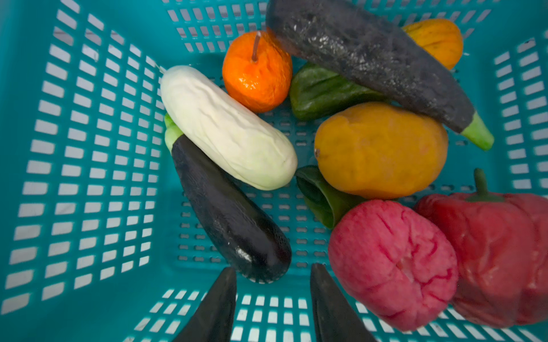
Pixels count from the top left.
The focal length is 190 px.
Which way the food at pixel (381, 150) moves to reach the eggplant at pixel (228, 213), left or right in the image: left.
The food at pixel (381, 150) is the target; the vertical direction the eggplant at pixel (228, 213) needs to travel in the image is up.
